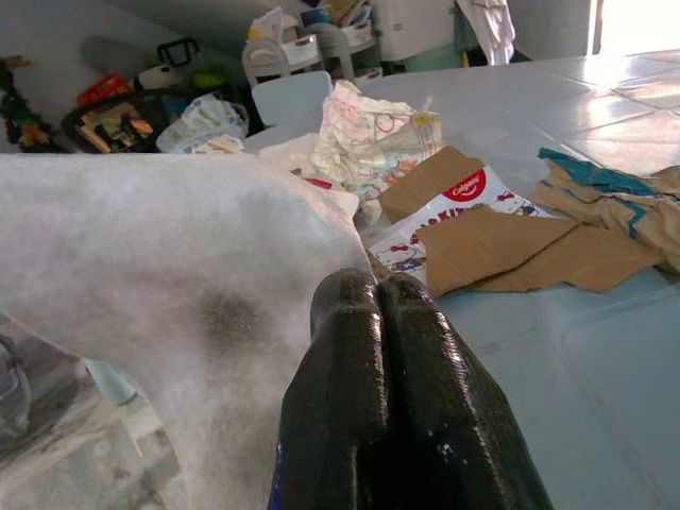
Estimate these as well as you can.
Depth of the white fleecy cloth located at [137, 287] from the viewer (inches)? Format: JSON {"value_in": 4.1}
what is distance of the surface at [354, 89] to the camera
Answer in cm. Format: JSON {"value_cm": 35.3}
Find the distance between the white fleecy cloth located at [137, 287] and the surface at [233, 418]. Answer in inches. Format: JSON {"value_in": 1.6}
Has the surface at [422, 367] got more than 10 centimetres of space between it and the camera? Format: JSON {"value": false}
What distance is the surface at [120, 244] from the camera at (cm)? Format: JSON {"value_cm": 10.2}
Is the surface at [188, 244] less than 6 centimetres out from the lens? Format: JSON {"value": false}
